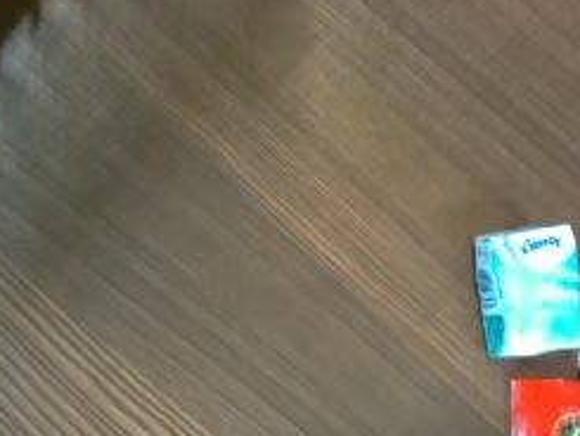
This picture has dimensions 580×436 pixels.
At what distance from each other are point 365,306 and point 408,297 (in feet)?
0.089

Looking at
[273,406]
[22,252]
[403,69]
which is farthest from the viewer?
[403,69]

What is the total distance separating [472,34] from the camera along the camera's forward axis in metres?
0.501

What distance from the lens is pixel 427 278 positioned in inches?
18.84

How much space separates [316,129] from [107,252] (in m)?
0.142

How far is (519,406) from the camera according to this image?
0.484m

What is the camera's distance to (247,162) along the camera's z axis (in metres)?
0.455

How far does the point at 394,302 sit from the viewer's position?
472 mm

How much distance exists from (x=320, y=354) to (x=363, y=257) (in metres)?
0.063

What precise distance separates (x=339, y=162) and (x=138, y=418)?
0.190m

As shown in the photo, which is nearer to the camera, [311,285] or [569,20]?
[311,285]

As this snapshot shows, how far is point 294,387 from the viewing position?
0.449 m

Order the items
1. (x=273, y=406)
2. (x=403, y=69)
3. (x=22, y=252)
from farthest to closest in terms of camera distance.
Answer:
(x=403, y=69)
(x=273, y=406)
(x=22, y=252)

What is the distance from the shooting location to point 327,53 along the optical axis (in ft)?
1.558

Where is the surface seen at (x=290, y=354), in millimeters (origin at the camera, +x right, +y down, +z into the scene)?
(-1, 80, 451)

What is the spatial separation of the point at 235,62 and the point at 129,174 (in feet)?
0.296

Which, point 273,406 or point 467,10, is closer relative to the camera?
point 273,406

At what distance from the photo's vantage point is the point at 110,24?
0.440m

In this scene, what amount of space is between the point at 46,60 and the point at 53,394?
18.8cm

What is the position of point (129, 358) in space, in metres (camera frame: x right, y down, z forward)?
(-0.091, 0.080, 0.424)

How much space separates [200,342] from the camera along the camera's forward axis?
0.436m

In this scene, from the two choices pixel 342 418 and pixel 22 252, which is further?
pixel 342 418

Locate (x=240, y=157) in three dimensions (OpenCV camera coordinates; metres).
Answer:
(-0.030, -0.034, 0.454)
